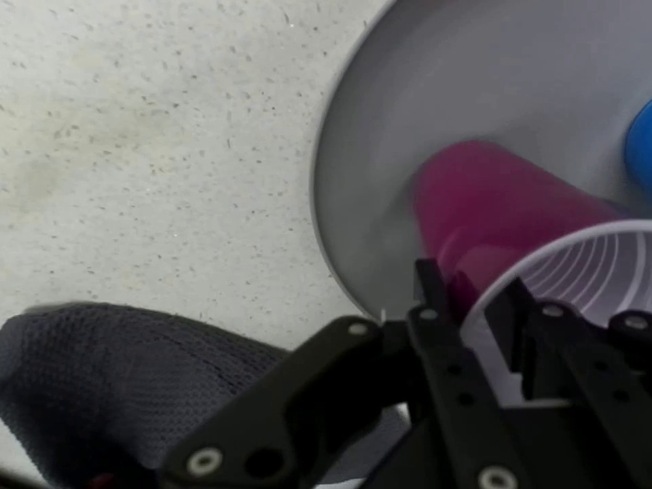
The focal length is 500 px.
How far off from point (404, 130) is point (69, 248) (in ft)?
0.634

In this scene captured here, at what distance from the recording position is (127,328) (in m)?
0.314

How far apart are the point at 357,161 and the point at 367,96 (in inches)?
1.34

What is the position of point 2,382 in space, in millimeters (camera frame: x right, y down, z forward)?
(-172, 74, 285)

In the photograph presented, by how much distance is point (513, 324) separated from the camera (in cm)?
12.9

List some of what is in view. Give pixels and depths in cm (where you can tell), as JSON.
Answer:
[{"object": "magenta cup", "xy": [511, 196]}, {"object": "gray plate", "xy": [367, 169], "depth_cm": 24.8}]

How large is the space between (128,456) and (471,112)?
1.050 feet

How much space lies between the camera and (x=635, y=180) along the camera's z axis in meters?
0.250

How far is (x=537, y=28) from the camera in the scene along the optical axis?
20.6 centimetres

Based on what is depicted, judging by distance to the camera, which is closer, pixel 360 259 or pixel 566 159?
pixel 566 159

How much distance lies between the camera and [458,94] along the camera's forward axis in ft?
0.739

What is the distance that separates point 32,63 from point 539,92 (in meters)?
0.225

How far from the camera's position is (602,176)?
9.81 inches

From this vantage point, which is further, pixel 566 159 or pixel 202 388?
pixel 202 388

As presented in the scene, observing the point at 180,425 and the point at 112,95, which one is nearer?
the point at 112,95

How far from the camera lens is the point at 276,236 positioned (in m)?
0.281

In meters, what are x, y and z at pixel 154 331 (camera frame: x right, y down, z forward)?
(-0.103, 0.053, 0.314)

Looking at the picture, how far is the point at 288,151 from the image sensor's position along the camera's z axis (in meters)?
0.248
